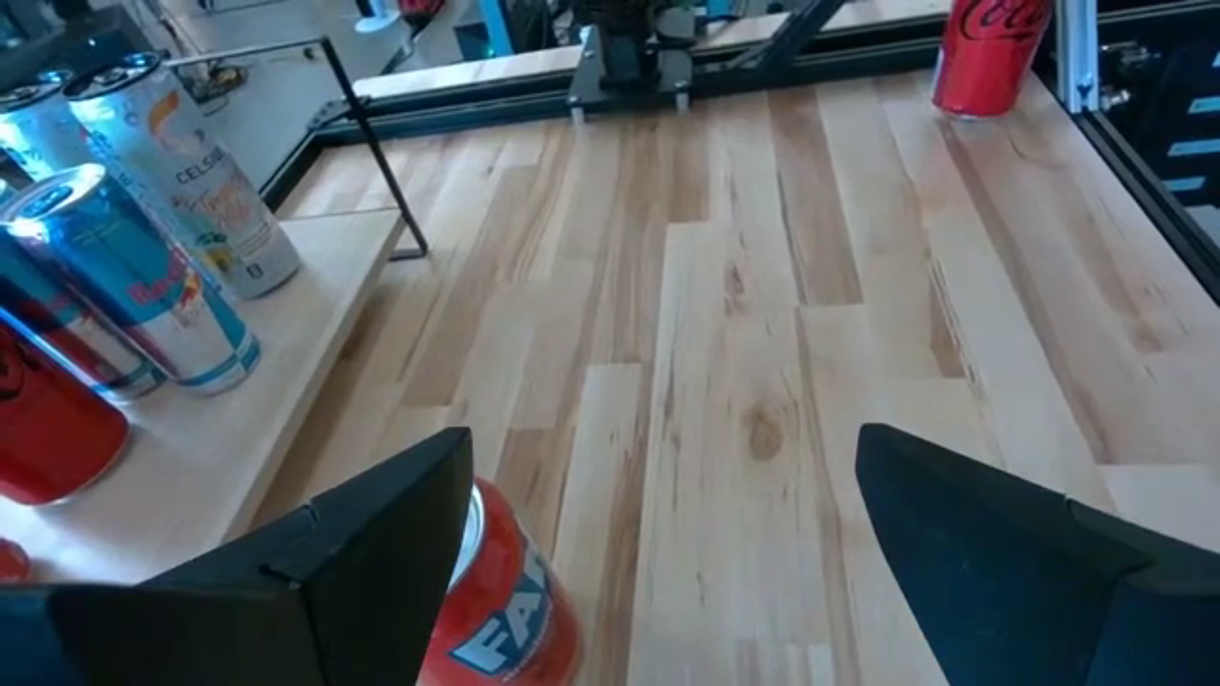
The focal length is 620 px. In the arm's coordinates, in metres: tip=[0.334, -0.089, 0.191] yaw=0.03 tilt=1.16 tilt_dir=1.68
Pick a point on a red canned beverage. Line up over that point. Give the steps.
Red canned beverage: pixel (61, 427)
Going straight down, the gripper lands: below the image
Offset right in the image ≈ -0.335 m
Offset up in the image ≈ 0.144 m
Image right, in the arm's axes = (cos(yaw), sin(yaw)) = (cos(0.03), sin(0.03)) = (1.000, 0.030)
Image up, in the arm's axes = (-sin(yaw), cos(yaw)) = (-0.030, 1.000)
Move = offset right × image right + offset up × image up = -0.335 × (1.000, 0.030) + 0.144 × (-0.030, 1.000) = (-0.339, 0.134) m
Target = tip + move = (0.334, -0.089) + (-0.339, 0.134) = (-0.005, 0.045) m
Length of the move = √((-0.339)² + 0.134²) = 0.365 m
Already lined up (within 0.02 m)? 0.365 ≥ 0.02, so no
